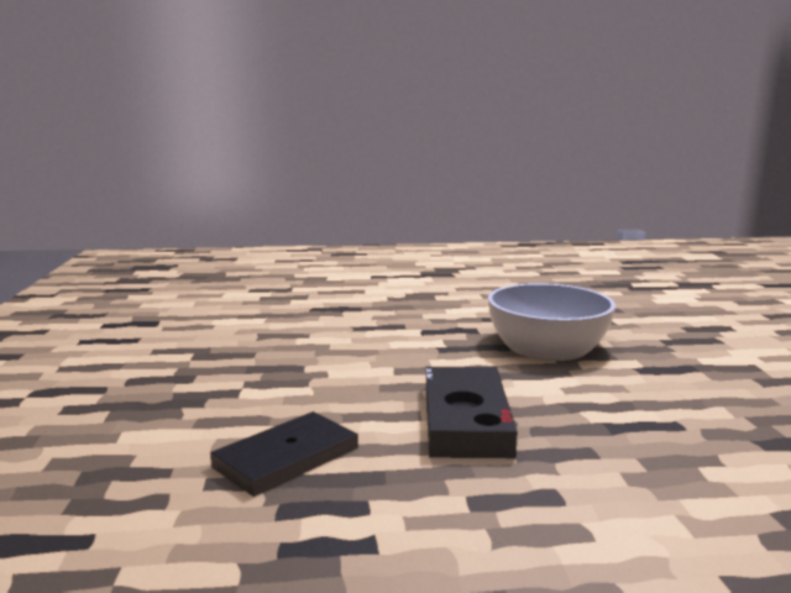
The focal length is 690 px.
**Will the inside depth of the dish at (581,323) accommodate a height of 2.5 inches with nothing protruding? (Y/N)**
N

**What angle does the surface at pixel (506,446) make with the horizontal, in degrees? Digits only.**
90

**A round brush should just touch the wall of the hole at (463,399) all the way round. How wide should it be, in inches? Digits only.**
1.1

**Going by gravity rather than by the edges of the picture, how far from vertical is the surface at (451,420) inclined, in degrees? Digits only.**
90

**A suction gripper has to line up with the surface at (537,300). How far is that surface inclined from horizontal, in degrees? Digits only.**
74

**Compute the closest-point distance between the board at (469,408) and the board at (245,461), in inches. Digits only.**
1.8

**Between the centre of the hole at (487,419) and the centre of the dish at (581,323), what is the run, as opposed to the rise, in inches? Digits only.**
8.1

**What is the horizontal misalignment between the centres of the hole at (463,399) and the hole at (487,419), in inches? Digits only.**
1.3

